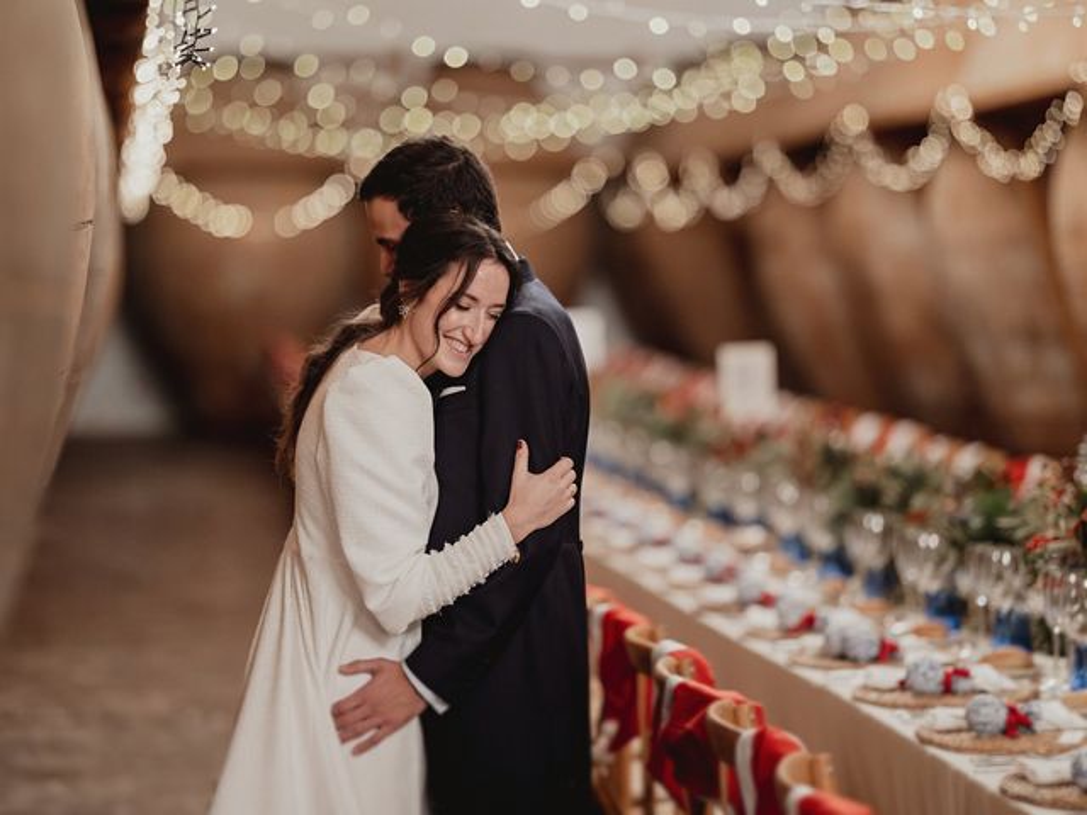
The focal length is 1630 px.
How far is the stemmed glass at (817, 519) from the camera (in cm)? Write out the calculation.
Endpoints: (816, 490), (821, 557)
Actual size: about 21.0 cm
Size in pixels = sqrt((821 - 816)^2 + (557 - 490)^2) = 67 px
Distance = focal length * actual size / size in pixels = 1630 * 21.0 / 67 = 510.9 cm
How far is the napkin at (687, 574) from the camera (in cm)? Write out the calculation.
Endpoints: (666, 574), (704, 577)
Actual size: about 11.7 cm
Size in pixels = sqrt((704 - 666)^2 + (577 - 574)^2) = 38 px
Distance = focal length * actual size / size in pixels = 1630 * 11.7 / 38 = 501.9 cm
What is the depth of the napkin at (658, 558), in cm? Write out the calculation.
Endpoints: (635, 557), (676, 557)
Actual size: about 13.7 cm
Size in pixels = 676 - 635 = 41 px
Distance = focal length * actual size / size in pixels = 1630 * 13.7 / 41 = 544.7 cm
